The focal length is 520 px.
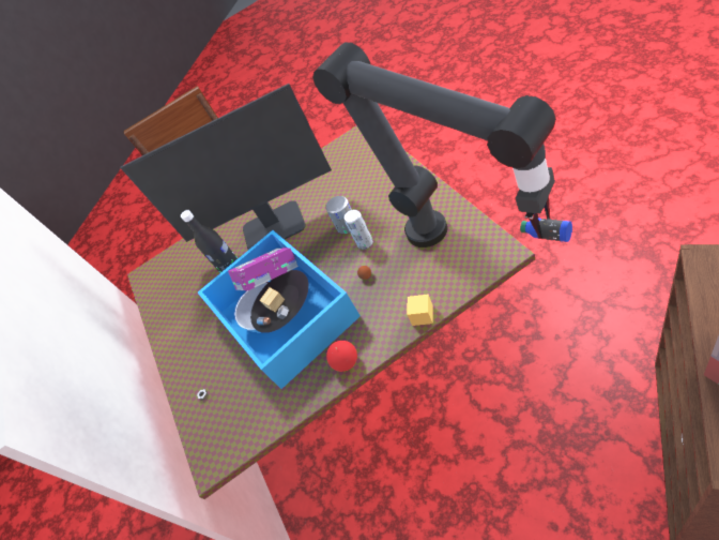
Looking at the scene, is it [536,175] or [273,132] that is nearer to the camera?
[536,175]

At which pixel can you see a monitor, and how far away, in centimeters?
(235, 168), 166.3 centimeters

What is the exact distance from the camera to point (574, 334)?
2.092 meters

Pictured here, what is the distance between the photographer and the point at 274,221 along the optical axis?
1864mm

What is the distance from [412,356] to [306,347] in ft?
3.075

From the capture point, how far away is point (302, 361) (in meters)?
1.451

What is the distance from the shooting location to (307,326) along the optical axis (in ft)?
4.595

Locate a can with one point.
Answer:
[338, 211]

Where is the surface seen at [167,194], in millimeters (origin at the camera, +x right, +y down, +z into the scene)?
(-598, -235, 1652)

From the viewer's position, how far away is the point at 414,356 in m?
2.274

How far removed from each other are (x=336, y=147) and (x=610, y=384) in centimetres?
137.2

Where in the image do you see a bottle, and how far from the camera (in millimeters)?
(549, 229), 1234 millimeters

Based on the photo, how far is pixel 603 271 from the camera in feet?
7.274

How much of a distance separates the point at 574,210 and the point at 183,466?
6.498ft

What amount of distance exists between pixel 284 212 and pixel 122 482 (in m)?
1.009

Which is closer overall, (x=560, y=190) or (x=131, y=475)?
(x=131, y=475)

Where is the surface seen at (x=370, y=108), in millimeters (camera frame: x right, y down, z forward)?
(28, -400, 1301)

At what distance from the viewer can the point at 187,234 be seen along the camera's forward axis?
5.830 feet

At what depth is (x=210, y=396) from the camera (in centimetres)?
151.7

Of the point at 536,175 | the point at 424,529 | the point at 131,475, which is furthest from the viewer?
the point at 424,529
